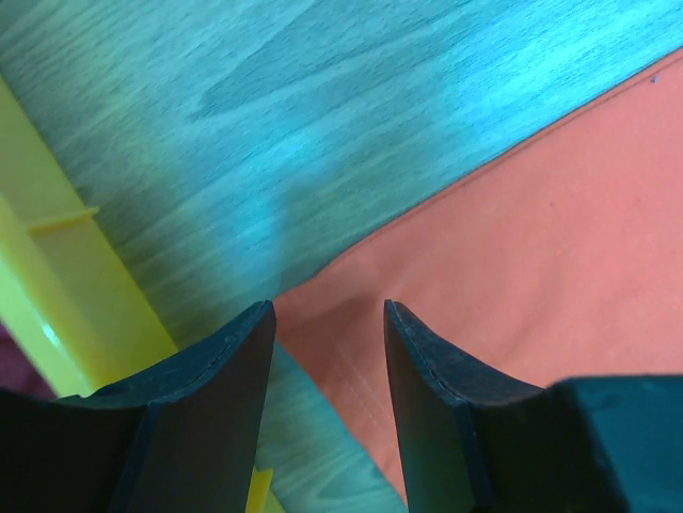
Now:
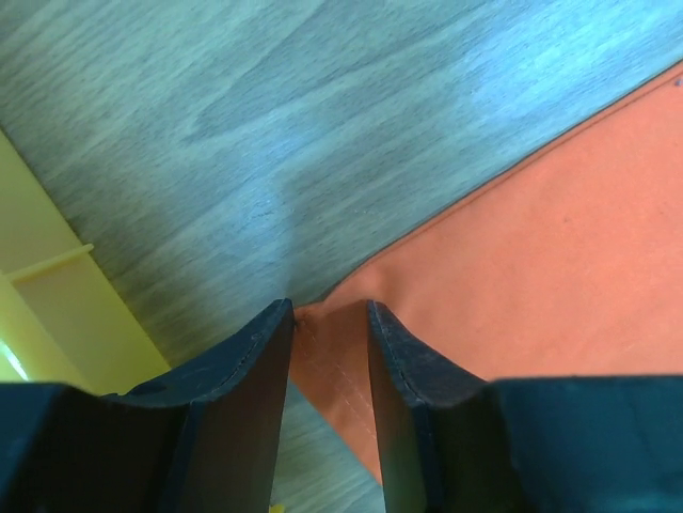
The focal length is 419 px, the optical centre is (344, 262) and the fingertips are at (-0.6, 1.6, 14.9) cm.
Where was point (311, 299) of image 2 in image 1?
[303, 274]
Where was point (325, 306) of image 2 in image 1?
[319, 281]
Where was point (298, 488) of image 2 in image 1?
[284, 460]
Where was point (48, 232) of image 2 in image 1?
[57, 195]
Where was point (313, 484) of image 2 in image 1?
[300, 455]
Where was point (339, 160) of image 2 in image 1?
[335, 141]
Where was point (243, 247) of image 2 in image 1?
[241, 221]
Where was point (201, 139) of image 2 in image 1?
[205, 116]
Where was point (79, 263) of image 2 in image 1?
[85, 225]
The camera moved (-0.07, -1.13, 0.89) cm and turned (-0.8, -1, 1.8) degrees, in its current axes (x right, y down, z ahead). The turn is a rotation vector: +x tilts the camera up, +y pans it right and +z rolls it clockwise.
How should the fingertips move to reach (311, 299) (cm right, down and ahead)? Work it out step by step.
Same point in image 1: (303, 274)
Lens distortion: small
Without the rotation = (303, 274) rotated by (0.8, 1, -1.8) degrees = (311, 269)
Disparity in y = 269 - 299 = -30 px
Pixels from centre = 269 - 262 = 7 px
Depth = (focal length × move down - pixels from centre × move ahead) / disparity = (419 × (-1.13) - 7 × 0.89) / (-30) = (-473.47 - 6.23) / (-30) = -479.7 / (-30) = 16.0 cm
Right of the camera = (x - centre x) × depth / focal length = (311 - 344) × 16.0 / 419 = -1.3 cm
Down from the camera = (y - centre y) × depth / focal length = (299 - 262) × 16.0 / 419 = 1.4 cm
From the fingertips = (right, down, depth) - fingertips = (-1.3, 1.4, 16.0) - (-0.6, 1.6, 14.9) = (-0.7, -0.2, 1.1) cm
Is that point where the fingertips would close? maybe
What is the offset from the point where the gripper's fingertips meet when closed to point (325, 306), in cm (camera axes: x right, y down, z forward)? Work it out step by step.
Same point in image 1: (319, 281)
Lens distortion: small
Without the rotation = (319, 281) rotated by (0.8, 1, -1.8) degrees = (327, 276)
Disparity in y = 276 - 306 = -30 px
Pixels from centre = 276 - 262 = 14 px
Depth = (focal length × move down - pixels from centre × move ahead) / disparity = (419 × (-1.13) - 14 × 0.89) / (-30) = (-473.47 - 12.46) / (-30) = -485.93 / (-30) = 16.2 cm
Right of the camera = (x - centre x) × depth / focal length = (325 - 344) × 16.2 / 419 = -0.7 cm
Down from the camera = (y - centre y) × depth / focal length = (306 - 262) × 16.2 / 419 = 1.7 cm
From the fingertips = (right, down, depth) - fingertips = (-0.7, 1.7, 16.2) - (-0.6, 1.6, 14.9) = (-0.1, 0.1, 1.3) cm
Is that point where the fingertips would close? maybe
